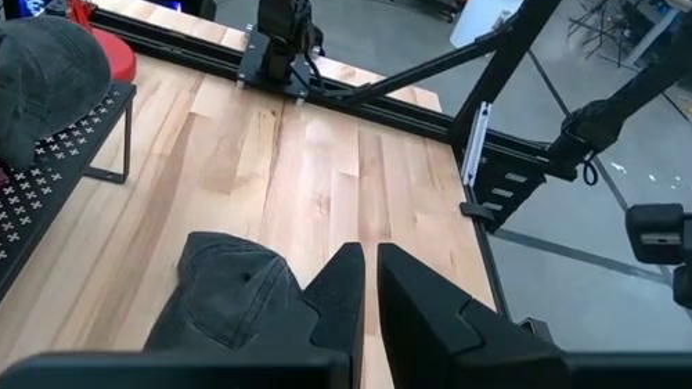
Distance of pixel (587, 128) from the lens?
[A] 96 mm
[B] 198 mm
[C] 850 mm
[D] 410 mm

[C]

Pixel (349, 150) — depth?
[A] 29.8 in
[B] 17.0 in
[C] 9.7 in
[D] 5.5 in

[A]

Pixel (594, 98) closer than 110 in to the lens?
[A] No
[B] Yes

[A]

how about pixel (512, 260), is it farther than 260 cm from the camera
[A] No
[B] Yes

[A]

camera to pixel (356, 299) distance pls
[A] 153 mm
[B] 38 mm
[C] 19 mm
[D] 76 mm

[D]

